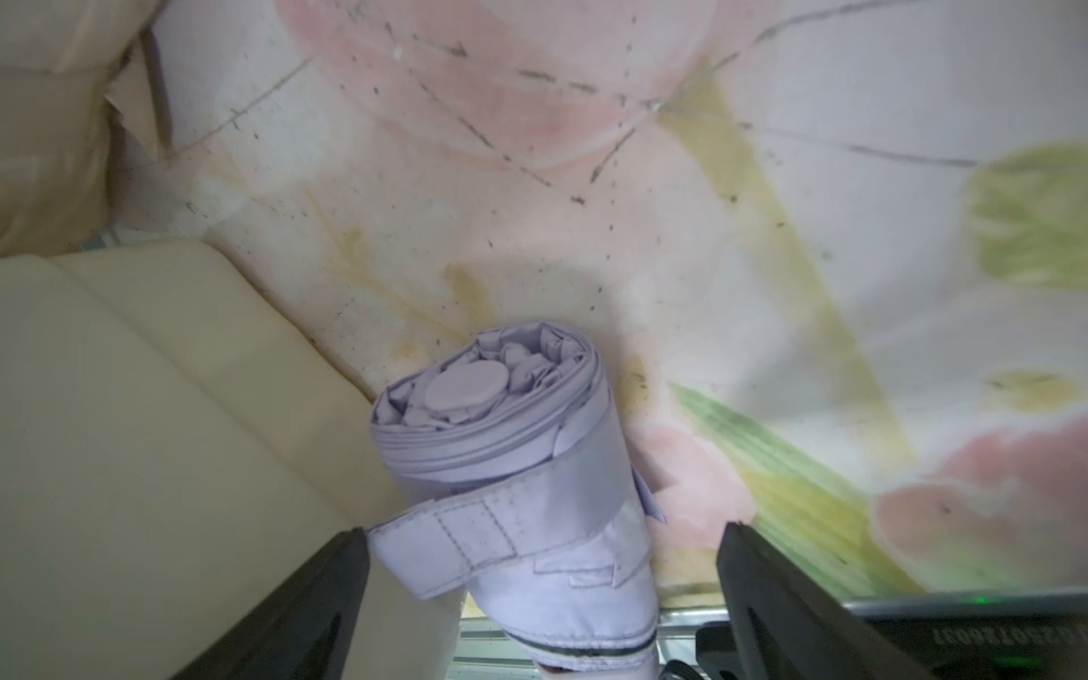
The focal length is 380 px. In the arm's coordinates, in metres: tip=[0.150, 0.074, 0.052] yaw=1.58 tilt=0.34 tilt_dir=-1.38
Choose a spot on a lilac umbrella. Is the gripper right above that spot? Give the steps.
Lilac umbrella: pixel (517, 471)
Where the gripper would land: (548, 529)
Gap right in the picture ≈ -0.008 m
Gap up in the picture ≈ 0.017 m
Picture right, in the arm's axes = (cos(yaw), sin(yaw)) = (cos(1.58), sin(1.58)) = (-0.009, 1.000)
Picture up, in the arm's axes = (-sin(yaw), cos(yaw)) = (-1.000, -0.009)
Move = gap right × picture right + gap up × picture up = -0.008 × (-0.009, 1.000) + 0.017 × (-1.000, -0.009) = (-0.017, -0.008) m
New position = tip + move = (0.150, 0.074) + (-0.017, -0.008) = (0.133, 0.066) m
Distance to move = √((-0.017)² + (-0.008)²) = 0.019 m
Lined up (within 0.02 m)? 0.019 < 0.02, so yes
